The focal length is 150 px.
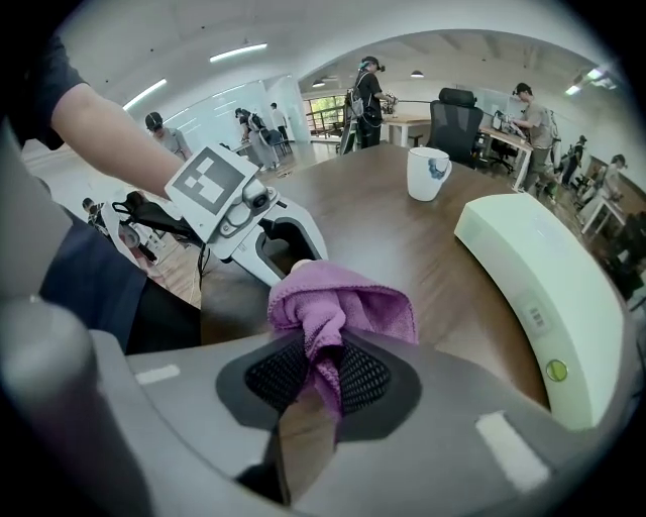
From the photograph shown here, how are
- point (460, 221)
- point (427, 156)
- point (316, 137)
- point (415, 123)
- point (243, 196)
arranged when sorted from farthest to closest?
1. point (316, 137)
2. point (415, 123)
3. point (427, 156)
4. point (460, 221)
5. point (243, 196)

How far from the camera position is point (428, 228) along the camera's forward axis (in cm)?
22.8

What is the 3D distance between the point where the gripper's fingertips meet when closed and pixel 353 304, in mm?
32

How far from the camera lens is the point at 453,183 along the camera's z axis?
30.7 cm

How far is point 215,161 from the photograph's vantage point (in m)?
0.12

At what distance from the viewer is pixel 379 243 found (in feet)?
0.75

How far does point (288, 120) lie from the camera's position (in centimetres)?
399.4

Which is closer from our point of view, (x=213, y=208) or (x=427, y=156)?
(x=213, y=208)

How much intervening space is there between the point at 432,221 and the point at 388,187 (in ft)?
0.48

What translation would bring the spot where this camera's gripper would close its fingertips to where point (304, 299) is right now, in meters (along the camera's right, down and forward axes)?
(-0.007, -0.020, -0.005)

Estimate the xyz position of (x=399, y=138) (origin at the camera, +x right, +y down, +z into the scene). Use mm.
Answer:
(1306, -1972, 2140)

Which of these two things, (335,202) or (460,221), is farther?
(335,202)

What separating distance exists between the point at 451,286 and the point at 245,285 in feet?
0.97

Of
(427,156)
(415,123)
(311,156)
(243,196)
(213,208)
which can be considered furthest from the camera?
(311,156)

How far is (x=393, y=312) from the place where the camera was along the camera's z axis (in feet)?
0.38

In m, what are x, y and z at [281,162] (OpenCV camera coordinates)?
(-1.171, -2.445, 3.719)

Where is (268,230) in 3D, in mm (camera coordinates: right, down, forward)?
(-79, -30, 210)

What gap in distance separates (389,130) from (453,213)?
3.07 metres

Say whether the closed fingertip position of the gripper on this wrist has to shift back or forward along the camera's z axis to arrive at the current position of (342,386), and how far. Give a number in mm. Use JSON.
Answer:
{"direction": "back", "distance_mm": 25}

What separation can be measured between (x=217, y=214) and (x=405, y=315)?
18.8 centimetres

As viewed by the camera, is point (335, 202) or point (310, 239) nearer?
point (310, 239)

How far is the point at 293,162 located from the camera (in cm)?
341.5

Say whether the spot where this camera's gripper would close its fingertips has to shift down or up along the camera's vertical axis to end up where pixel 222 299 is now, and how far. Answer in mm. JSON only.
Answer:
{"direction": "down", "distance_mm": 25}

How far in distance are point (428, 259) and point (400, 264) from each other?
4.4cm

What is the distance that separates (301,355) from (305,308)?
1.23 inches

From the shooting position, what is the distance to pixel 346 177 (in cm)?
41.4

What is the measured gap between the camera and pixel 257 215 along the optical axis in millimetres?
168
